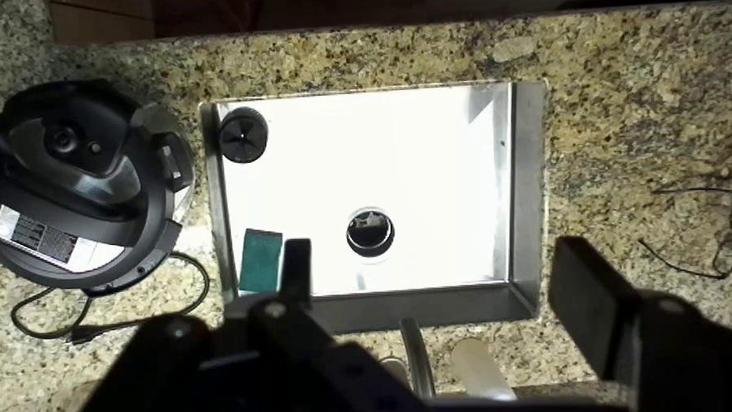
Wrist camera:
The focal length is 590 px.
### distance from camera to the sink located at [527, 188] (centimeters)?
~100.9 cm

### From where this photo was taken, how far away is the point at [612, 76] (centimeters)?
~90.6 cm

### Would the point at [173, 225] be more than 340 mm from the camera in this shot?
Yes

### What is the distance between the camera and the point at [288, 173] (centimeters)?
~106.2 cm

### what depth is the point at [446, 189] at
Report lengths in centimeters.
~109.9 cm

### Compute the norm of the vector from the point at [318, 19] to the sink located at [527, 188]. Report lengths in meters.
~0.868 m

